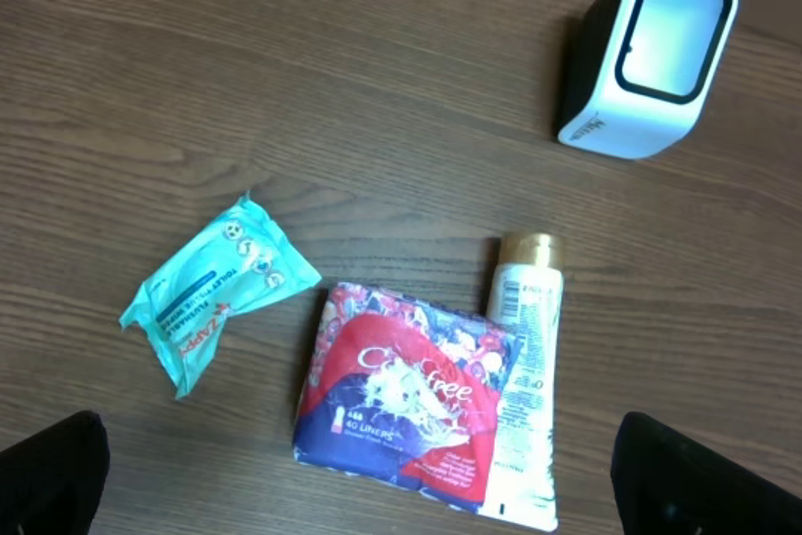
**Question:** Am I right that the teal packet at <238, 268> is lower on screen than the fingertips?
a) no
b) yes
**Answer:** a

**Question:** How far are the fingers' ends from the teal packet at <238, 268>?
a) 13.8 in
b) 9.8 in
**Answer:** b

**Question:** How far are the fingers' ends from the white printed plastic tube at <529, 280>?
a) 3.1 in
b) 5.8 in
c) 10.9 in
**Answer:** c

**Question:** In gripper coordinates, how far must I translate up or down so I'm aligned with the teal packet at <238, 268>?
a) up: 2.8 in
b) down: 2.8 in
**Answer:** b

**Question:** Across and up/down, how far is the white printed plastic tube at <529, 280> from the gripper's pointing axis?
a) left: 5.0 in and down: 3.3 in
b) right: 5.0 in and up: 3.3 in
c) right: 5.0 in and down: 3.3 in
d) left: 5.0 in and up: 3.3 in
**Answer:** c

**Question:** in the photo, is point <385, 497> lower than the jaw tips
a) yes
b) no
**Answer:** a

